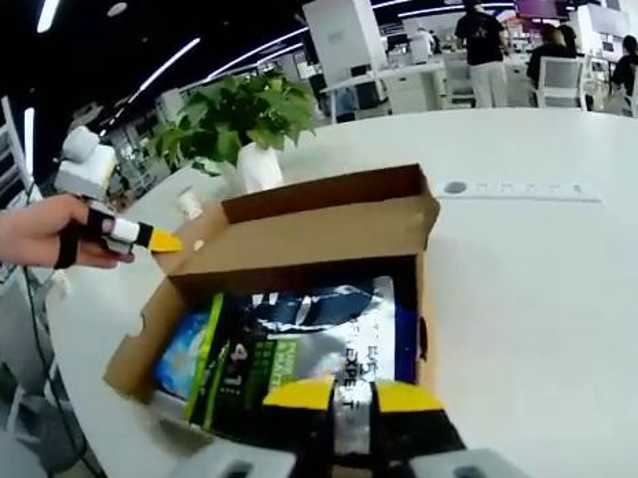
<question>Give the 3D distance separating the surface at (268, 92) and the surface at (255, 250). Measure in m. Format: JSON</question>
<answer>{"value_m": 0.406}</answer>
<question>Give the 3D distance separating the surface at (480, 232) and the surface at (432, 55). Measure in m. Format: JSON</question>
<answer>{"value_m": 5.472}</answer>
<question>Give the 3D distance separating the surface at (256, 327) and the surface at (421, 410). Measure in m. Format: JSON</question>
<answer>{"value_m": 0.155}</answer>
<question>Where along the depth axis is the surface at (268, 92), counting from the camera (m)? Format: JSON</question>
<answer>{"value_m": 0.548}</answer>
